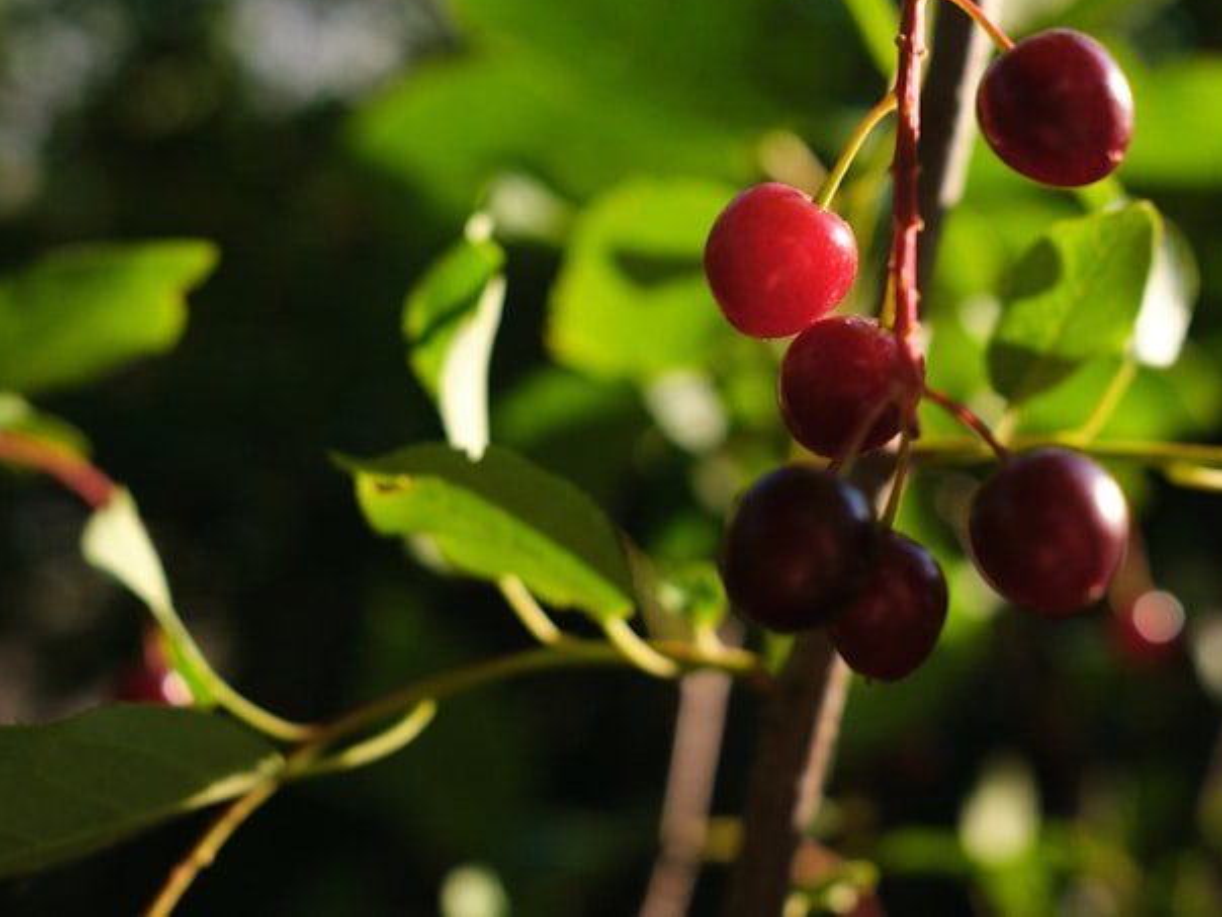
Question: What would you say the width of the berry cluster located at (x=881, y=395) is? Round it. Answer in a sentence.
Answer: The berry cluster located at (x=881, y=395) is approximately 1 inch in width.

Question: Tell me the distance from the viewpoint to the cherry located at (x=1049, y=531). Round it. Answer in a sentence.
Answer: The cherry located at (x=1049, y=531) appears at a camera distance of 5 inches.

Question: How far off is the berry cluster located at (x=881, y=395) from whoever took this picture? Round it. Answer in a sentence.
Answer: The berry cluster located at (x=881, y=395) sits 5 inches from the camera.

